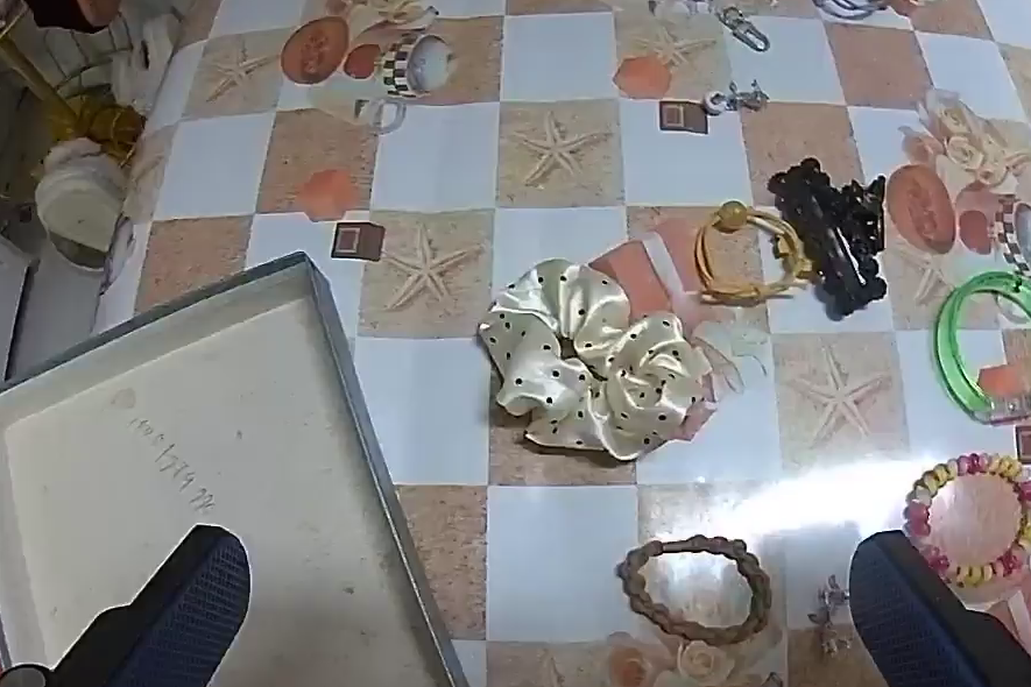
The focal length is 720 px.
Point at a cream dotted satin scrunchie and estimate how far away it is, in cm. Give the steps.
Pixel: (611, 384)
Endpoints: (540, 445), (627, 298)
Size in the image = sqrt((627 - 540)^2 + (445 - 298)^2) = 171 px
Actual size: about 7.1 cm
Distance from the camera = focal length * actual size / size in the image = 720 * 7.1 / 171 = 29.9 cm
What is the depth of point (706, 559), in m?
0.288
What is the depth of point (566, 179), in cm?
35.2
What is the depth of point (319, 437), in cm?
30.6
